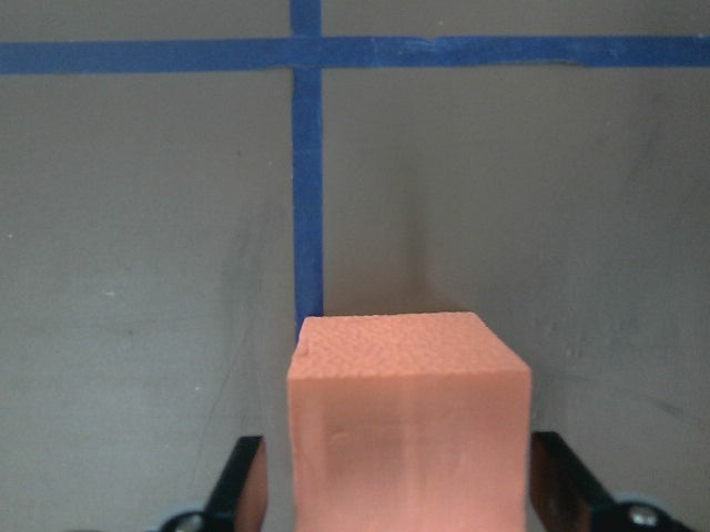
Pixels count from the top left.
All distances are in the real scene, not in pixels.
Measured point to point, the point at [555, 283] and the point at [321, 92] are 0.104 meters apart.
The distance of the point at [592, 95] from the point at [296, 37] is about 0.100 meters.
The depth at the point at [624, 265] is 0.180 meters.
The distance between the lens and the point at [591, 350] is 0.185 meters.
The camera is separated from the point at [88, 51] by 0.168 meters.
The depth of the point at [321, 92] is 0.171 meters.
